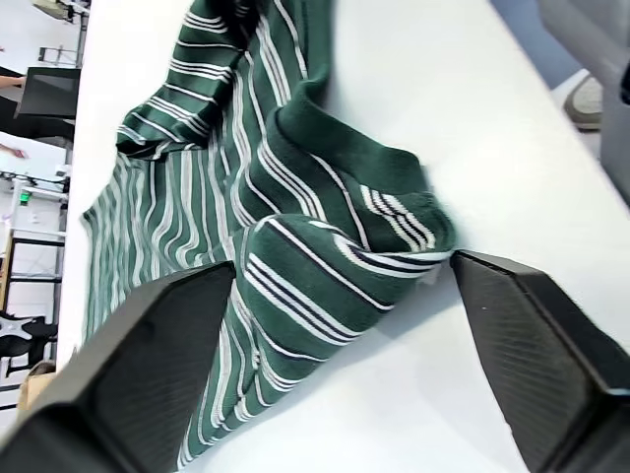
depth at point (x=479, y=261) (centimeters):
8.0
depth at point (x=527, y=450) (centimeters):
6.3
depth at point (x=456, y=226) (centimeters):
10.4
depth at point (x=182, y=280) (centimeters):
7.3
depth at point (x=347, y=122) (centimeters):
13.9
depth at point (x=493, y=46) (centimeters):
10.4
